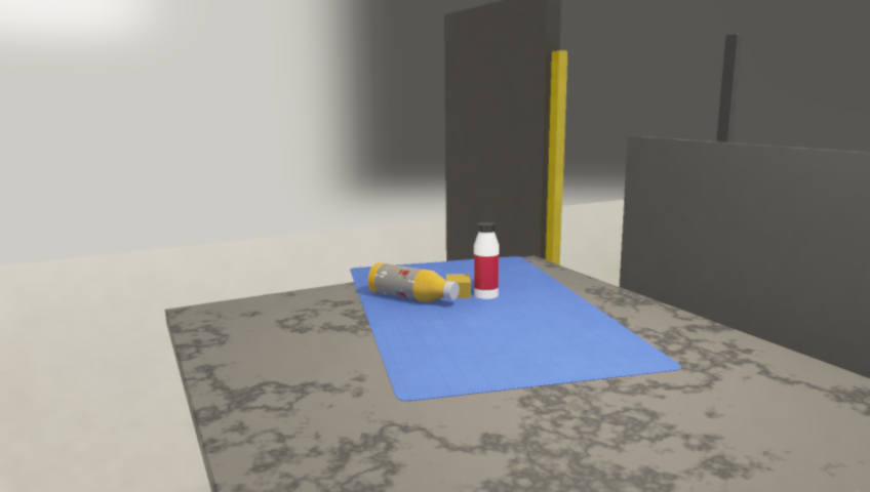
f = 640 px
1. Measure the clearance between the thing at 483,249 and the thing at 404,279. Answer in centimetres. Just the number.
5
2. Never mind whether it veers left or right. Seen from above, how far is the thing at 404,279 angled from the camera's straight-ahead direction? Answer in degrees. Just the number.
58
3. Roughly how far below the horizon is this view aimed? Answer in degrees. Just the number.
13
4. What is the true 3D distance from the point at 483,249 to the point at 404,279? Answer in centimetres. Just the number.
15
